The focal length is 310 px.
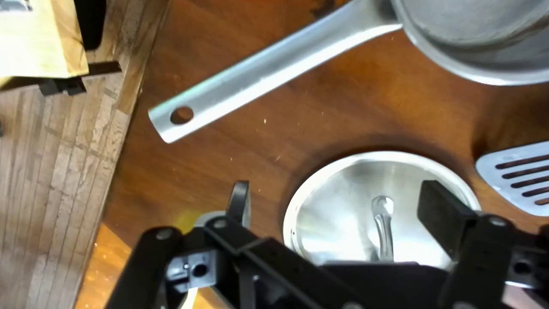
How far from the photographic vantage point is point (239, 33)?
262 mm

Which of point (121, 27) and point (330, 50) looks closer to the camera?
point (330, 50)

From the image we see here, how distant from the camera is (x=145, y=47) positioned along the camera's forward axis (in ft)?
3.429

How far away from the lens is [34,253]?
1528 mm

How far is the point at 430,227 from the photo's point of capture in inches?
5.87

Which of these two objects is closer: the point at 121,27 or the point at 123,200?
the point at 123,200

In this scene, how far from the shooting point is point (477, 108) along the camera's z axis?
261mm

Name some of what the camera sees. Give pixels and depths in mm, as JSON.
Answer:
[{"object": "silver pot lid", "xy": [356, 206], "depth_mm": 310}]

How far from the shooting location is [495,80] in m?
0.175

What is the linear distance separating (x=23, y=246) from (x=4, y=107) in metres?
0.708

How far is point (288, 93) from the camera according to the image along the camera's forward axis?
0.278m

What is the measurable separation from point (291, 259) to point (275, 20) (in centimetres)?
21.7

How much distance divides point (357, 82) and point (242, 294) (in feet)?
0.700

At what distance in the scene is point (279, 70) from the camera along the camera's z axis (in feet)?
0.595

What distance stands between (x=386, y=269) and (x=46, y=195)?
64.22 inches

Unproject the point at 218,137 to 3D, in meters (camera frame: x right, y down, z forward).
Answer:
(-0.056, -0.018, 0.304)

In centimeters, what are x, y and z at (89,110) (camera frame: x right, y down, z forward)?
(-68.7, -16.8, 115.8)

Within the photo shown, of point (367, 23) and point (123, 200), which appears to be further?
point (123, 200)
